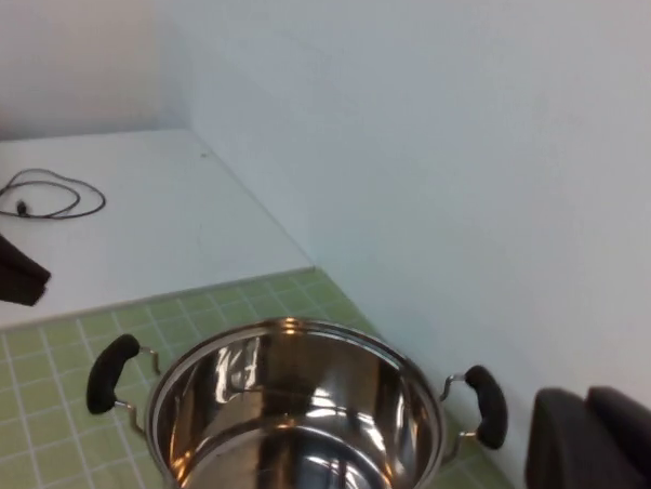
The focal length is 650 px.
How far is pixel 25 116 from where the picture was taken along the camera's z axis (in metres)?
1.331

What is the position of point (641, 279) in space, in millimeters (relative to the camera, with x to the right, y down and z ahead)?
(231, 26, 484)

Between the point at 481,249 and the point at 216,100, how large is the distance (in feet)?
2.332

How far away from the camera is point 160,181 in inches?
46.31

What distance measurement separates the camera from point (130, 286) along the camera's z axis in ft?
2.879

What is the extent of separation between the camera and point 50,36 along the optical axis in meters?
1.279

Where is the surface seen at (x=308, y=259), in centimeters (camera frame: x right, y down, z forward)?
(-2.5, 2.2, 99.0)

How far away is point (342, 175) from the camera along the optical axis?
2.793 ft

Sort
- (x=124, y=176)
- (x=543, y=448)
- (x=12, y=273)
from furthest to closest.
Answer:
(x=124, y=176), (x=12, y=273), (x=543, y=448)

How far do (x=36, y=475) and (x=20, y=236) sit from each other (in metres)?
0.461

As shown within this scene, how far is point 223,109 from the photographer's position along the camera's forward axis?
118.0cm

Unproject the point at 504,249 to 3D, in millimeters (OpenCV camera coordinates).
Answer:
(165, 5, 608)

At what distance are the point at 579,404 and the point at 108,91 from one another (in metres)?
1.425

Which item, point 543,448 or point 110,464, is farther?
point 110,464

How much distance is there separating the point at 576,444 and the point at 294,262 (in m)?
0.882

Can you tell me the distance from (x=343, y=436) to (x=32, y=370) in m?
0.344

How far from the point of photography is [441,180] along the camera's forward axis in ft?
2.207

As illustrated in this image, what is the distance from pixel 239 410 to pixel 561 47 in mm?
424

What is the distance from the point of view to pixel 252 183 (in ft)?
3.666

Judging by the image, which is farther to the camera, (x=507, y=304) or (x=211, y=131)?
(x=211, y=131)

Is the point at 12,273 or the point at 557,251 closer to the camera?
the point at 12,273

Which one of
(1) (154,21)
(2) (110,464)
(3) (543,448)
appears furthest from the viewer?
(1) (154,21)

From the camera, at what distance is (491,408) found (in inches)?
20.28
